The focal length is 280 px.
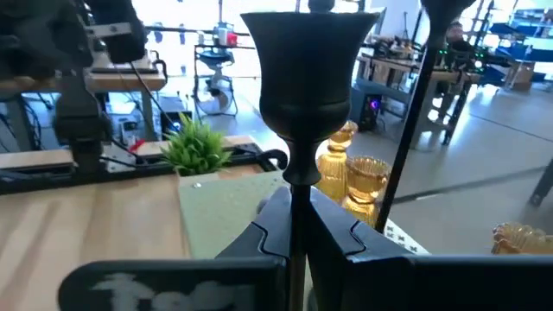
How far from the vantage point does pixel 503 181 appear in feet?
8.38

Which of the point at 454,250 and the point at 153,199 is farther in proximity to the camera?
the point at 454,250

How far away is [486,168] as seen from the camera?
2.77m

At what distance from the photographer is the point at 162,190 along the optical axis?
22.66 inches

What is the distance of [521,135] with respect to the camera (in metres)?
3.80

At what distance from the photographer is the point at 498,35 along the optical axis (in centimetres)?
436.3

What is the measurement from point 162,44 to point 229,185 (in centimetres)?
439.6

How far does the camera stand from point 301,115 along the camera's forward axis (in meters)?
0.08

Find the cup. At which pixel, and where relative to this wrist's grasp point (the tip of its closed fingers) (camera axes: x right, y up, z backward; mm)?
(309, 78), offset (-2, 38, 35)

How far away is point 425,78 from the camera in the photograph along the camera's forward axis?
13.8 centimetres

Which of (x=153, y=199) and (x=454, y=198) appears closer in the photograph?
(x=153, y=199)

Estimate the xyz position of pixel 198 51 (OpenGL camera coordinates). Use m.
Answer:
(-1.162, 1.537, -4.230)

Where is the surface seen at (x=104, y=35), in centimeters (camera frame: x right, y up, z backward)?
(-17.0, 11.7, -27.7)

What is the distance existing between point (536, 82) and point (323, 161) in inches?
247.48

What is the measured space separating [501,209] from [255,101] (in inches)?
124.03

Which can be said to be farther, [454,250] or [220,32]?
[220,32]

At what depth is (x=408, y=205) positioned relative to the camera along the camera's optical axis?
2.10 meters

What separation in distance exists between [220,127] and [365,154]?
1614 millimetres
